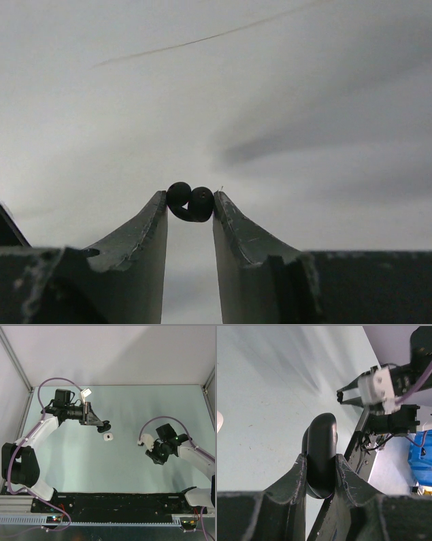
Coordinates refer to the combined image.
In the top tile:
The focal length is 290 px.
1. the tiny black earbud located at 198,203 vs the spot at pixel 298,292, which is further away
I think the tiny black earbud located at 198,203.
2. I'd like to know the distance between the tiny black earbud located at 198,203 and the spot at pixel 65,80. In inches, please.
Around 3.7 inches.
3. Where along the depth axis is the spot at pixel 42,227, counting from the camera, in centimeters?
About 19.0 centimeters from the camera.
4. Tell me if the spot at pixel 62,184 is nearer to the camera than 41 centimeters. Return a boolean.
True
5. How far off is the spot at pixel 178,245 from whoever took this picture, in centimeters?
Roughly 20.5 centimeters from the viewpoint.
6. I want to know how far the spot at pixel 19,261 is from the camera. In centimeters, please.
Maybe 3.2 centimeters.
